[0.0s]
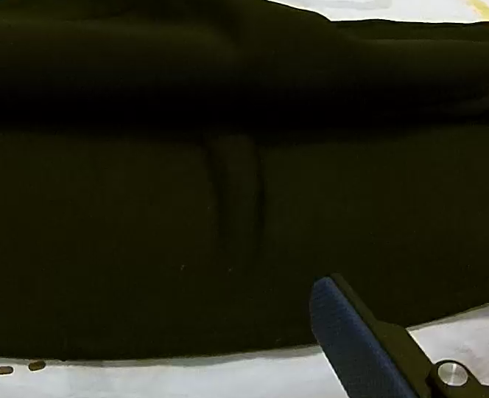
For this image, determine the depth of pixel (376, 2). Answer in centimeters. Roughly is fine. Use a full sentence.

Pixel (376, 2) lies at roughly 36 cm from the camera.

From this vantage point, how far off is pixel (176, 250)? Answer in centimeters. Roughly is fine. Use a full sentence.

In camera coordinates, pixel (176, 250) has a depth of 18 cm.

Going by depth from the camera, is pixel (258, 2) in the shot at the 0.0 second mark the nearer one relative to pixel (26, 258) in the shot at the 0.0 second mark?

no

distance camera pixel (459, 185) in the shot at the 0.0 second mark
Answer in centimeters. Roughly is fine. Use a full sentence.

The camera is separated from pixel (459, 185) in the shot at the 0.0 second mark by 23 cm.

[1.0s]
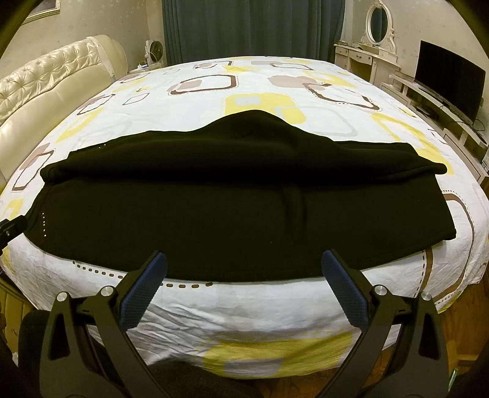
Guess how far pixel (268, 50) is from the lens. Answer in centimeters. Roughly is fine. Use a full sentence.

The z-distance from the camera to pixel (268, 50) is 215 cm.

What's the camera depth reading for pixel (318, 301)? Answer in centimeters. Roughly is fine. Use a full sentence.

Measured from the camera, pixel (318, 301) is 14 cm away.

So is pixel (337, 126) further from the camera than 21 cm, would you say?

yes

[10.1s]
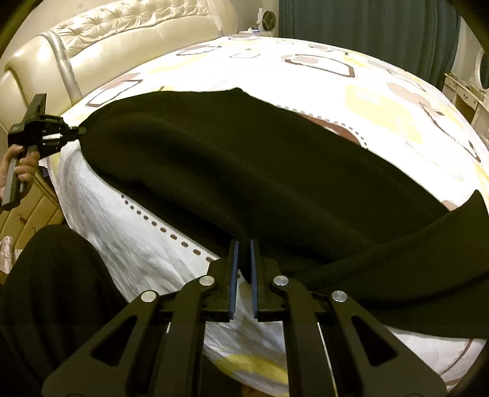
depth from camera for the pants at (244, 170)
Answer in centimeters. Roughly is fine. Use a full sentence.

The camera's distance to the pants at (244, 170) comes out to 15 cm.

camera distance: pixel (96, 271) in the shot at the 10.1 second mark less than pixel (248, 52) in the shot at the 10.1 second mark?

yes

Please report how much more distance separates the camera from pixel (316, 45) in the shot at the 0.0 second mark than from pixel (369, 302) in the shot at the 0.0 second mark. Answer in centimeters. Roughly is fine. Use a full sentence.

The range offset of pixel (316, 45) in the shot at the 0.0 second mark beyond pixel (369, 302) in the shot at the 0.0 second mark is 3 cm.

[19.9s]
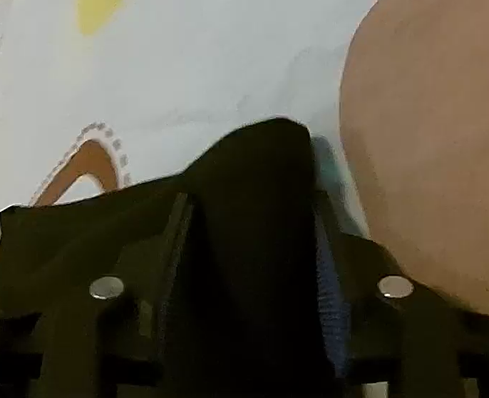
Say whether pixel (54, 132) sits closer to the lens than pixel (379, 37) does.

no

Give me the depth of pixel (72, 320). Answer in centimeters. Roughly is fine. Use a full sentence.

The camera sees pixel (72, 320) at a depth of 7 cm.

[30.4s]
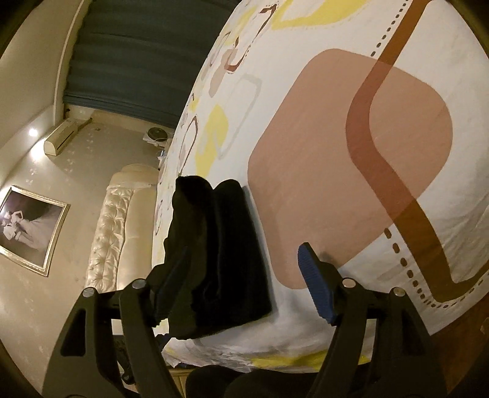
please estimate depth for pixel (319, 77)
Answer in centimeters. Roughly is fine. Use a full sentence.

Pixel (319, 77) is at a depth of 15 cm.

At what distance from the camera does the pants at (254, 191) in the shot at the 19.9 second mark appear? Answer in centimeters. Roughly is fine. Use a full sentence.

The camera is separated from the pants at (254, 191) in the shot at the 19.9 second mark by 11 cm.

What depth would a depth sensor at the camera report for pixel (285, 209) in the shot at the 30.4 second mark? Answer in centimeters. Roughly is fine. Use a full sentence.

The scene depth at pixel (285, 209) in the shot at the 30.4 second mark is 17 cm.

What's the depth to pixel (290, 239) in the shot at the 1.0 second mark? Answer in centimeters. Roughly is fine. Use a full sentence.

The estimated depth of pixel (290, 239) in the shot at the 1.0 second mark from the camera is 17 cm.

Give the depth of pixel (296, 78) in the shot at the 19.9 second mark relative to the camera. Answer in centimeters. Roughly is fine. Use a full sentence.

The camera's distance to pixel (296, 78) in the shot at the 19.9 second mark comes out to 13 cm.

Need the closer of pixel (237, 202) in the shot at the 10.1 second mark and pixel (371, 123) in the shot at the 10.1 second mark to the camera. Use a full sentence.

Out of pixel (237, 202) in the shot at the 10.1 second mark and pixel (371, 123) in the shot at the 10.1 second mark, closest to the camera is pixel (237, 202) in the shot at the 10.1 second mark.

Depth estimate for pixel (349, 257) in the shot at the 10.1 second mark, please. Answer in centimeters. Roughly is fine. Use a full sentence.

Pixel (349, 257) in the shot at the 10.1 second mark lies at roughly 12 cm from the camera.

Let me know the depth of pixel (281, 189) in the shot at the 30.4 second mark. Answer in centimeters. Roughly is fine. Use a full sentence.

Along the camera's viewing axis, pixel (281, 189) in the shot at the 30.4 second mark is 18 cm out.

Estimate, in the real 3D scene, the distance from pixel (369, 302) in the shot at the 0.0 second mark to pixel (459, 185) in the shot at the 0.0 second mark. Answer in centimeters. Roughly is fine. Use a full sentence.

The segment joining pixel (369, 302) in the shot at the 0.0 second mark and pixel (459, 185) in the shot at the 0.0 second mark has a length of 9 cm.

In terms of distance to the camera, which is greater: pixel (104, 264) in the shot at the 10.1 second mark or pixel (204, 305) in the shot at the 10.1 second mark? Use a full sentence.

Of the two, pixel (104, 264) in the shot at the 10.1 second mark and pixel (204, 305) in the shot at the 10.1 second mark, the farther is pixel (104, 264) in the shot at the 10.1 second mark.

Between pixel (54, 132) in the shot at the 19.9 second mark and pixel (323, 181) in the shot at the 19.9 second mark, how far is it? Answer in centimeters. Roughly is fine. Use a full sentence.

As the crow flies, pixel (323, 181) in the shot at the 19.9 second mark to pixel (54, 132) in the shot at the 19.9 second mark is 26 cm.

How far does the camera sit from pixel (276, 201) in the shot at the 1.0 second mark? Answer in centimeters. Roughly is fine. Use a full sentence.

The distance from the camera to pixel (276, 201) in the shot at the 1.0 second mark is 20 cm.

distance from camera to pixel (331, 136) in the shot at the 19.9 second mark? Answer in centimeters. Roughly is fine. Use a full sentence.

The depth of pixel (331, 136) in the shot at the 19.9 second mark is 12 cm.

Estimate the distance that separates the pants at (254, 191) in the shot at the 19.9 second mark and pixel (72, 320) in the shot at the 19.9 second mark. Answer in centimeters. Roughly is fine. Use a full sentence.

distance from the pants at (254, 191) in the shot at the 19.9 second mark to pixel (72, 320) in the shot at the 19.9 second mark is roughly 6 cm

